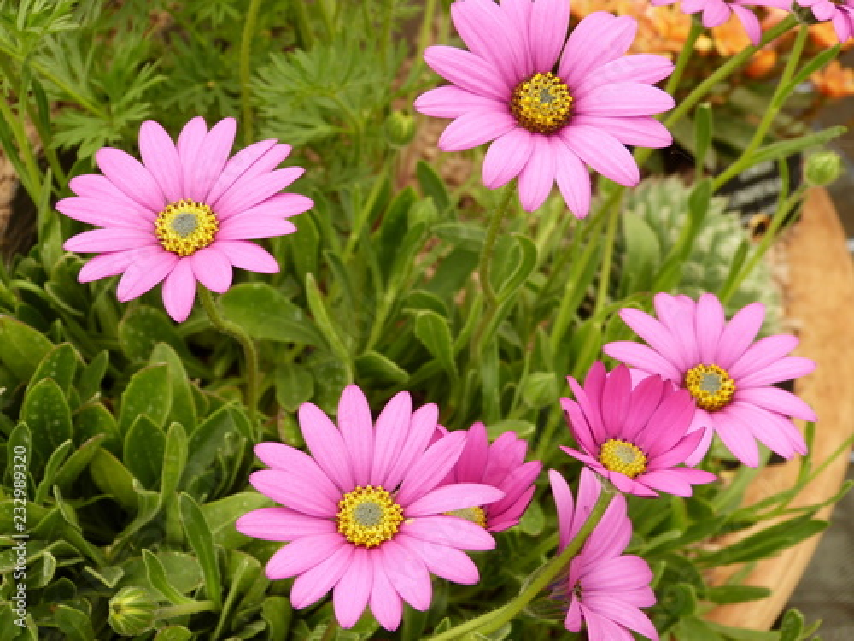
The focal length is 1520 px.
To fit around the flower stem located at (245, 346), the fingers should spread 3 mm.
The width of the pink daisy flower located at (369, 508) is 54 mm.
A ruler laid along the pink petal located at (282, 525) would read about 22 mm.
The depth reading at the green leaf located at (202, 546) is 381 mm.
